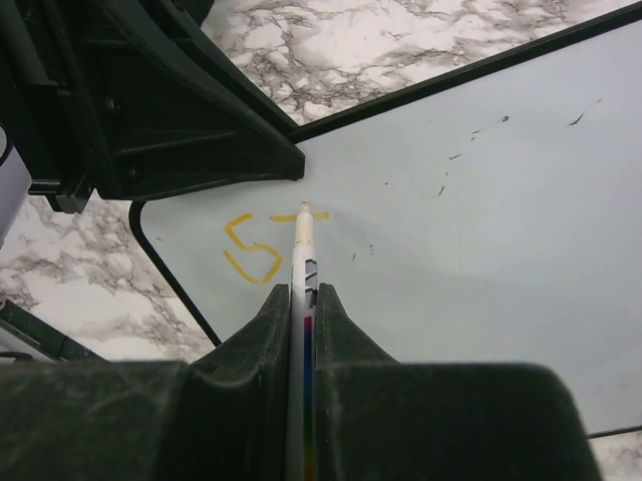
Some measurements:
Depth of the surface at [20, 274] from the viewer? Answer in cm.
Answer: 53.7 cm
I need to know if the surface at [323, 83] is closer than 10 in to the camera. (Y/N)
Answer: N
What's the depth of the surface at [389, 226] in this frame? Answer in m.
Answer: 0.201 m
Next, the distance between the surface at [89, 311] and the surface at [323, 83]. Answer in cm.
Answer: 40.4 cm
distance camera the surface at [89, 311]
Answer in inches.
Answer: 19.2 in
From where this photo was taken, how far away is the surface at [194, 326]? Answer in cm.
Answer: 44.5 cm
